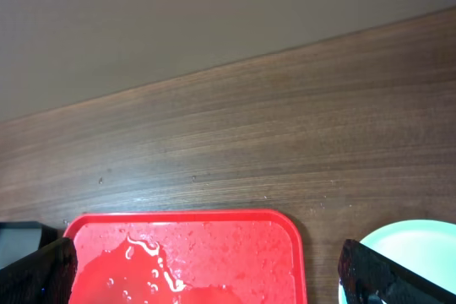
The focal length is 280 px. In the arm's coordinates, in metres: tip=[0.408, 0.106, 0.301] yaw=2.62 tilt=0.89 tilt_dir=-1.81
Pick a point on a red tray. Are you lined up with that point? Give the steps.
Red tray: pixel (231, 249)
Where the gripper would land if lowered straight down: (284, 266)
Gap right in the picture ≈ -0.072 m
Gap up in the picture ≈ 0.022 m
Picture right, in the arm's axes = (cos(yaw), sin(yaw)) = (cos(2.62), sin(2.62)) = (-0.867, 0.498)
Picture up, in the arm's axes = (-sin(yaw), cos(yaw)) = (-0.498, -0.867)
Move = gap right × picture right + gap up × picture up = -0.072 × (-0.867, 0.498) + 0.022 × (-0.498, -0.867) = (0.051, -0.055) m
Goal = tip + move = (0.408, 0.106) + (0.051, -0.055) = (0.459, 0.051) m
Distance to move = √(0.051² + (-0.055)²) = 0.075 m
Lined up (within 0.02 m)? 0.075 ≥ 0.02, so no
